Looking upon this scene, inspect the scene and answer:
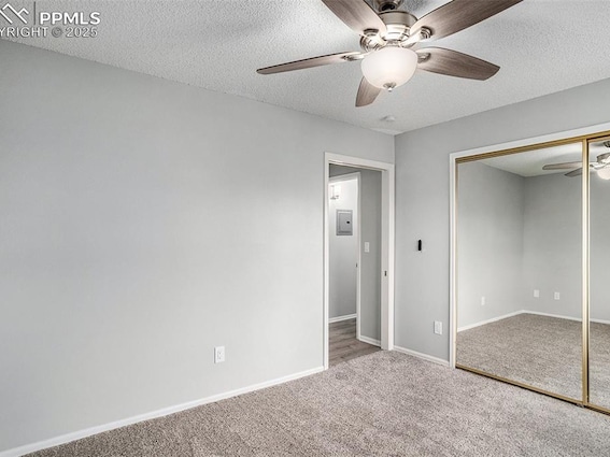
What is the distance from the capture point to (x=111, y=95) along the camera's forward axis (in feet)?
8.11

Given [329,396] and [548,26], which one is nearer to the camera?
[548,26]

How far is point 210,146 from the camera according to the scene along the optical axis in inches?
113

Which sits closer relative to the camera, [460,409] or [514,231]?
[460,409]

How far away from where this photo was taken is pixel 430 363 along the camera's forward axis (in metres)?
3.66

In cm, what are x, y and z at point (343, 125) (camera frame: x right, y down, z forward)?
(40, -106, 373)

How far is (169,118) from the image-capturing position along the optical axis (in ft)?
8.85

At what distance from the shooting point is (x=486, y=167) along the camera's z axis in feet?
11.2

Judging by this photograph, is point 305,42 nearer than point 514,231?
Yes

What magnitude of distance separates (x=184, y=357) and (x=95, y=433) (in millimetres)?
686

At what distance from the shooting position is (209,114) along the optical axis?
288 centimetres

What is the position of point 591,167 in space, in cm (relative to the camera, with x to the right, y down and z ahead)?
(221, -47, 276)

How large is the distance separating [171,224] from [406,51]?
6.36 ft

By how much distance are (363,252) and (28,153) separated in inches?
137

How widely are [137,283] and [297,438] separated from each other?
1495 millimetres

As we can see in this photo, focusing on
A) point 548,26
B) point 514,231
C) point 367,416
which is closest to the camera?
point 548,26

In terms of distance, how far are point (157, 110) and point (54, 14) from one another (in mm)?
817

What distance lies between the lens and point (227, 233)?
2938mm

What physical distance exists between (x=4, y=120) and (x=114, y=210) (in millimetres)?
757

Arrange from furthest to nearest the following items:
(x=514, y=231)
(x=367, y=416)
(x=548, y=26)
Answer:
(x=514, y=231) → (x=367, y=416) → (x=548, y=26)

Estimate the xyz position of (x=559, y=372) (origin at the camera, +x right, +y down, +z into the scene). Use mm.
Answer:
(2062, 1166, 2898)

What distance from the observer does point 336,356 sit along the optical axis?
3.93m

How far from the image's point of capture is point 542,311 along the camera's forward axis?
3004 millimetres
